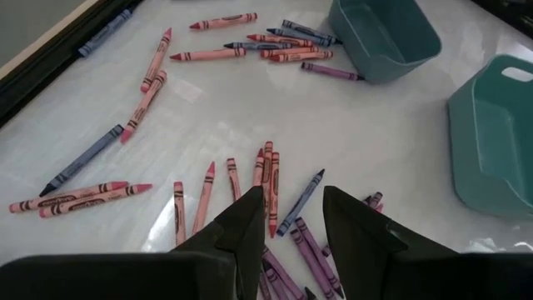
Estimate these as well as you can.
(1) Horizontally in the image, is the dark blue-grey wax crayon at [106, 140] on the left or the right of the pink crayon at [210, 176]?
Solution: Left.
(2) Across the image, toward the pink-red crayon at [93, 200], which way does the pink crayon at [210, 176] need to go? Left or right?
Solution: Left.
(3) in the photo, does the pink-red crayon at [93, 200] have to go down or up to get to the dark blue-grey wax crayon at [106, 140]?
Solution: Up.
